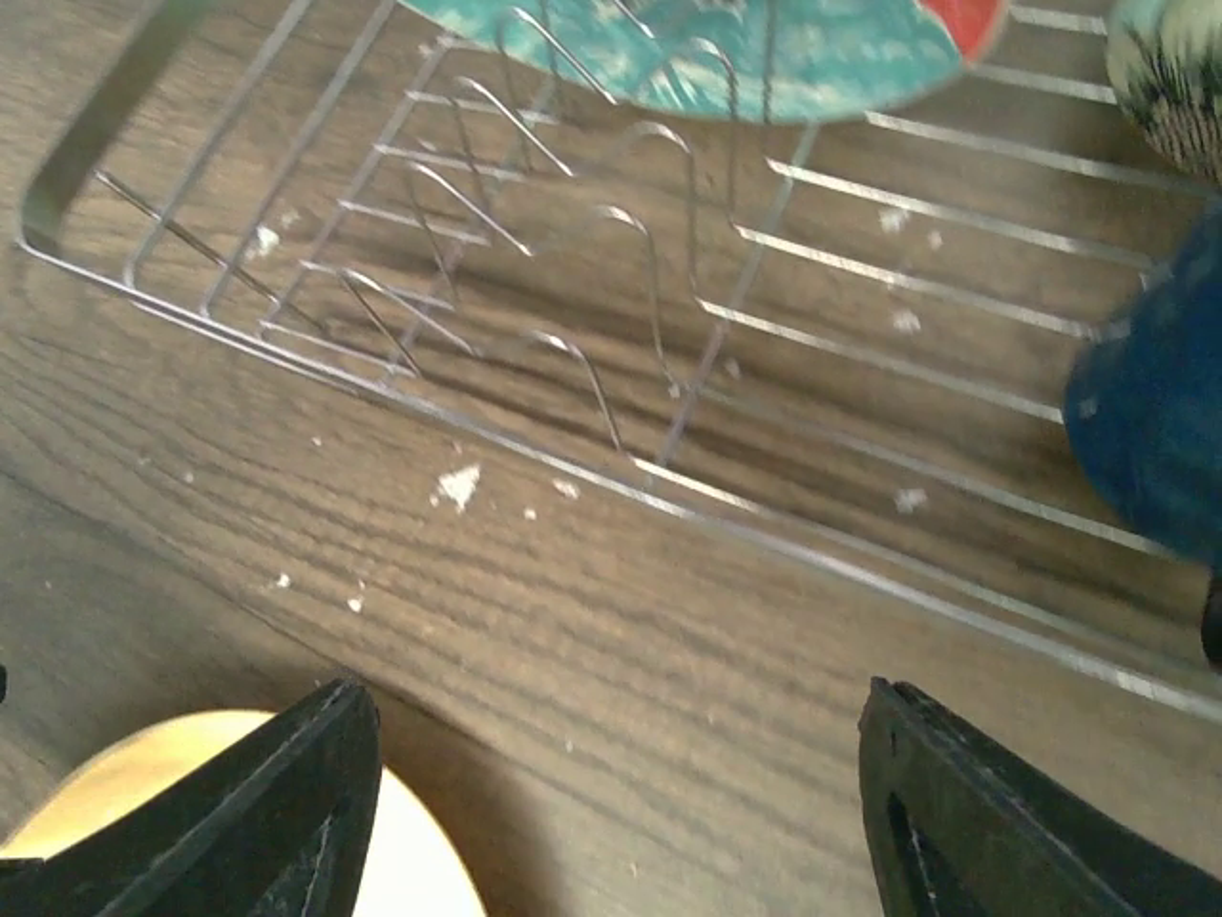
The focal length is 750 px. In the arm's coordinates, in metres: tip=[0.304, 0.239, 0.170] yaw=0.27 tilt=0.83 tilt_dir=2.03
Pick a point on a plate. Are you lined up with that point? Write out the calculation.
Plate: pixel (842, 58)
Spot straight below the gripper: (717, 741)
Gap right in the image: about 0.054 m
Gap up in the image: about 0.197 m
Image right, in the arm's axes = (cos(yaw), sin(yaw)) = (cos(0.27), sin(0.27)) = (0.964, 0.267)
Image up, in the arm's axes = (-sin(yaw), cos(yaw)) = (-0.267, 0.964)
Move = gap right * image right + gap up * image up = 0.054 * (0.964, 0.267) + 0.197 * (-0.267, 0.964) = (-0.001, 0.204) m
Goal = tip + move = (0.304, 0.239) + (-0.001, 0.204) = (0.303, 0.443) m
Length of the move = sqrt((-0.001)^2 + 0.204^2) = 0.204 m
Lined up (within 0.02 m)? 0.204 >= 0.02, so no
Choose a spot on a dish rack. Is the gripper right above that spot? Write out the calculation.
Dish rack: pixel (799, 339)
Spot straight below the gripper: (717, 741)
Gap right in the image: about 0.036 m
Gap up in the image: about 0.139 m
Image right, in the arm's axes = (cos(yaw), sin(yaw)) = (cos(0.27), sin(0.27)) = (0.964, 0.267)
Image up, in the arm's axes = (-sin(yaw), cos(yaw)) = (-0.267, 0.964)
Move = gap right * image right + gap up * image up = 0.036 * (0.964, 0.267) + 0.139 * (-0.267, 0.964) = (-0.002, 0.144) m
Goal = tip + move = (0.304, 0.239) + (-0.002, 0.144) = (0.302, 0.383) m
Length of the move = sqrt((-0.002)^2 + 0.144^2) = 0.144 m
Lined up (within 0.02 m)? 0.144 >= 0.02, so no
